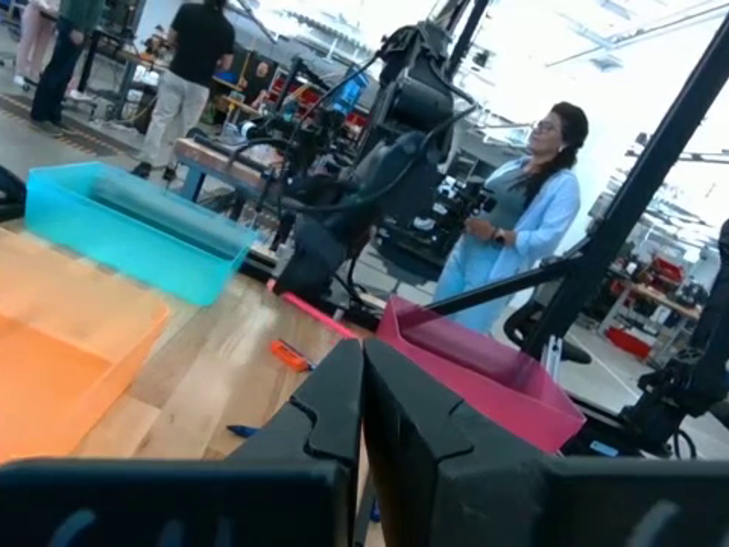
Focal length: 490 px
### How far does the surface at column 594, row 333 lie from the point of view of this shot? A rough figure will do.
462cm

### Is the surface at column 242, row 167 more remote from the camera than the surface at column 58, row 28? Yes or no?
no

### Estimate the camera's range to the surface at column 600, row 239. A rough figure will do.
73cm

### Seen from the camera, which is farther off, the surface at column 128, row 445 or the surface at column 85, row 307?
the surface at column 85, row 307

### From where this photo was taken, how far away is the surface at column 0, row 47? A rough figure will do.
436cm

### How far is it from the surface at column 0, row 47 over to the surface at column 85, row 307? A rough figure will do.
554cm

